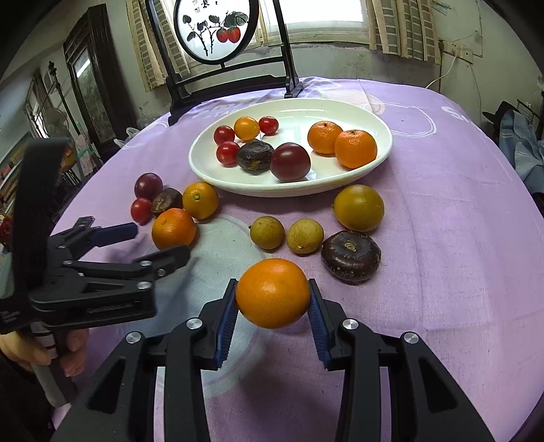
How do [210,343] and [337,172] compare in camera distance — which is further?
[337,172]

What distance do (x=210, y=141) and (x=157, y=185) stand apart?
0.331ft

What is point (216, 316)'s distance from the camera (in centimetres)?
8.3

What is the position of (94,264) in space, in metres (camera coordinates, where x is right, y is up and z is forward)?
(-0.111, -0.020, 0.094)

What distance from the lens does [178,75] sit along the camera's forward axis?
1.481 ft

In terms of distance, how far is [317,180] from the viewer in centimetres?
15.6

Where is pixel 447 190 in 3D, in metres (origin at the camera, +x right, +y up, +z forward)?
(0.188, 0.045, 0.165)

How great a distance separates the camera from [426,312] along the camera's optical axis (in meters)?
0.108

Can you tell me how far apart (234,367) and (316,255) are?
0.101m

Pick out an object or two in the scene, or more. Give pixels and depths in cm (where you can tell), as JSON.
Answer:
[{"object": "painted screen", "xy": [217, 30]}, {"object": "small orange", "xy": [272, 293], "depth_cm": 9.4}, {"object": "worktop", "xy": [458, 238]}]

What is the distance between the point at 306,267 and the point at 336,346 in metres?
0.088

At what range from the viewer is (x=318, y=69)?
0.805 metres

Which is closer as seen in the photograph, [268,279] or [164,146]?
[268,279]

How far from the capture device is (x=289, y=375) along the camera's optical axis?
0.348 feet

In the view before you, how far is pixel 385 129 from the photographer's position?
0.209m

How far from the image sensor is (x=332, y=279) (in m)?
0.142

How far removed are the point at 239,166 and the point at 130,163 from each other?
0.303 meters

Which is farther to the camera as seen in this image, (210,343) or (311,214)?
(311,214)
